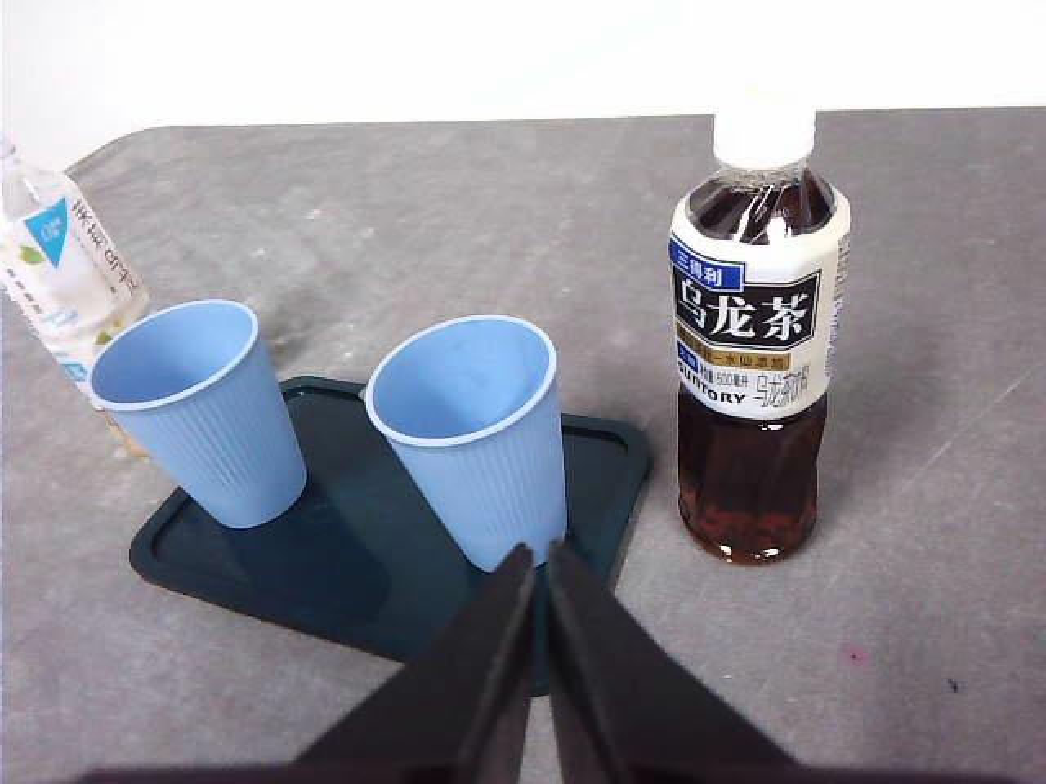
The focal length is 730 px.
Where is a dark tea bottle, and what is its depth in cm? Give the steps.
Location: (759, 343)
Opposite edges: (673, 322), (832, 341)
Size in the image = √((832 − 673)² + (341 − 322)²) = 160 px
Real size ≈ 5.4 cm
Depth = focal length × real size ÷ size in the image = 730 × 5.4 ÷ 160 = 24.6 cm
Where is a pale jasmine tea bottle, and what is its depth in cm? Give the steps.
Location: (61, 260)
Opposite edges: (12, 299), (106, 232)
Size in the image = √((106 − 12)² + (299 − 232)²) = 115 px
Real size ≈ 6.1 cm
Depth = focal length × real size ÷ size in the image = 730 × 6.1 ÷ 115 = 38.7 cm
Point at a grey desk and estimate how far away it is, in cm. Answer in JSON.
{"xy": [914, 539], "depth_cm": 33.6}
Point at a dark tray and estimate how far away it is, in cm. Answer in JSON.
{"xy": [231, 562], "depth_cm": 39.4}
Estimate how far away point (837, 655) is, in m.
0.30
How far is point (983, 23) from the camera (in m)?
0.57
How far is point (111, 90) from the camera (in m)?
0.88
